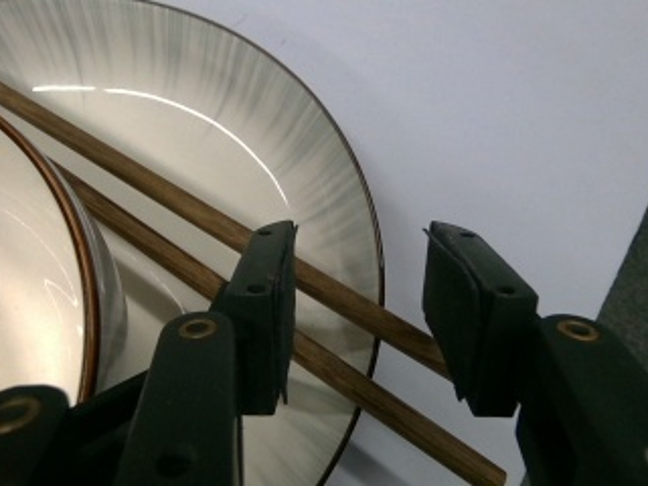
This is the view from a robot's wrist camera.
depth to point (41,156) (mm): 79
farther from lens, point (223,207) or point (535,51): point (535,51)
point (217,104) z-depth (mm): 148
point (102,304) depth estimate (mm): 75
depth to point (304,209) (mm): 140
